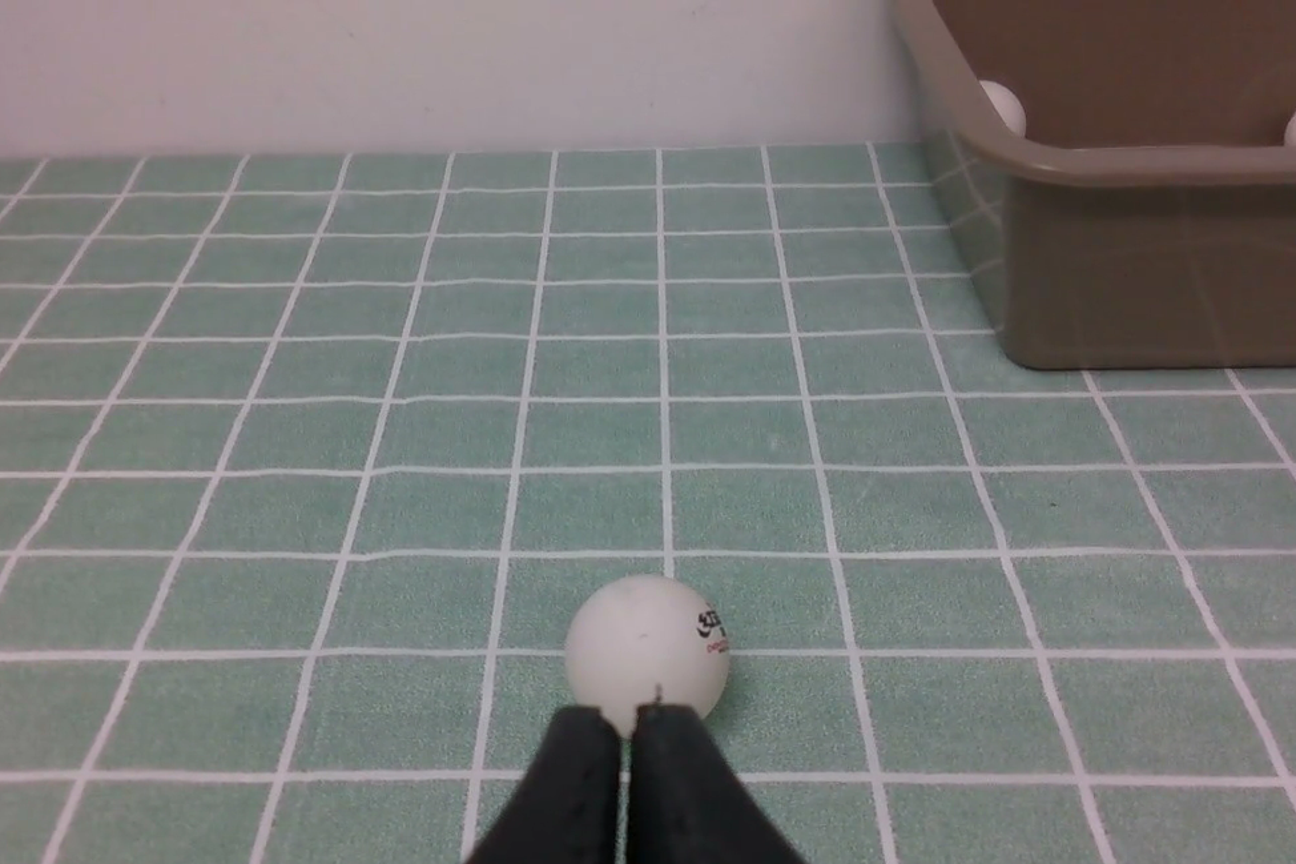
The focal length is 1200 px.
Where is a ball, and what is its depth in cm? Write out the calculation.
Pixel: (648, 637)
Opposite edges: (567, 673), (724, 630)
Apparent size = √((724 − 567)² + (673 − 630)²) = 163 px
Physical size ≈ 3.8 cm
Distance = focal length × physical size / apparent size = 1200 × 3.8 / 163 = 28.0 cm
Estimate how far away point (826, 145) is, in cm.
53.6
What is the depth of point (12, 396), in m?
0.40
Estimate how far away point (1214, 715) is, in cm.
28.4
